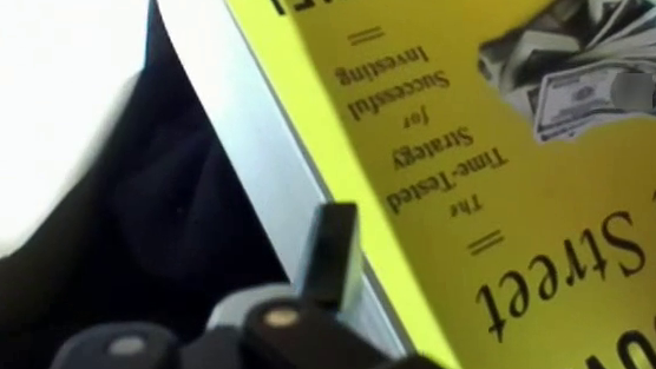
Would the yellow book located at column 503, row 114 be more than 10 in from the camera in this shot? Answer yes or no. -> no
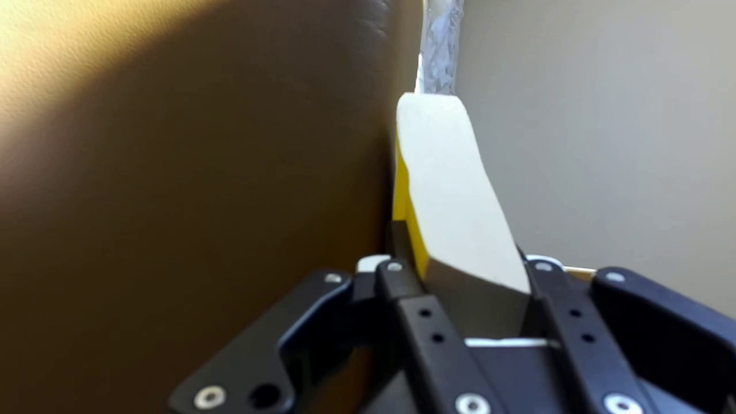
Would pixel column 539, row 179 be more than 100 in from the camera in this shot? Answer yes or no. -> no
